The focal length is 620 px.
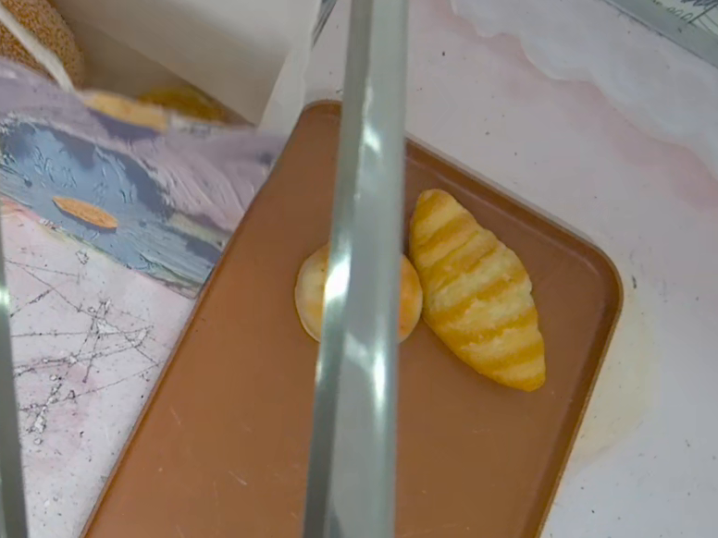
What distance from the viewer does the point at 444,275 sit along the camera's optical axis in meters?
0.454

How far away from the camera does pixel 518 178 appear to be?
534 millimetres

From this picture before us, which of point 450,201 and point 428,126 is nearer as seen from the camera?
point 450,201

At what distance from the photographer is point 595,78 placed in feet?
1.884

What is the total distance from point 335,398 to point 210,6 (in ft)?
0.988

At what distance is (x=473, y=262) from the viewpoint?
1.486 feet

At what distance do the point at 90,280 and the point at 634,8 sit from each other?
486mm

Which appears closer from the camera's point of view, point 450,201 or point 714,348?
point 450,201

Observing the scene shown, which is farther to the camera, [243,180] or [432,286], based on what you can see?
[432,286]

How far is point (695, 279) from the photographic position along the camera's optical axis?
569mm

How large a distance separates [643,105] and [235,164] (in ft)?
1.521

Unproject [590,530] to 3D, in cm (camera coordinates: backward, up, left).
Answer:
(-49.9, -17.0, -14.9)

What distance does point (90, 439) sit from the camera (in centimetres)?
37.9

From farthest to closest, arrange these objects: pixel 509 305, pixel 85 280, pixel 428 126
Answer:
pixel 428 126, pixel 509 305, pixel 85 280

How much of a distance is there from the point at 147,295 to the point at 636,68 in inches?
16.54

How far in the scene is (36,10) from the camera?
33.0 centimetres

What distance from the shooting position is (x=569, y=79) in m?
0.566

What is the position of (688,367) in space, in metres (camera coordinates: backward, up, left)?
(-0.552, -0.069, -0.224)

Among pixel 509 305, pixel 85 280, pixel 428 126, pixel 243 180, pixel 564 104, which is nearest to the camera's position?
pixel 243 180

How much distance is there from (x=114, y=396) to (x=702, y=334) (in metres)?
0.435

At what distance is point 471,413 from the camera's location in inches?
18.87

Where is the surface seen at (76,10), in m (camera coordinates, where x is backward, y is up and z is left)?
(-0.363, 0.153, 0.175)

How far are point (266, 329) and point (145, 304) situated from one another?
8.6 cm
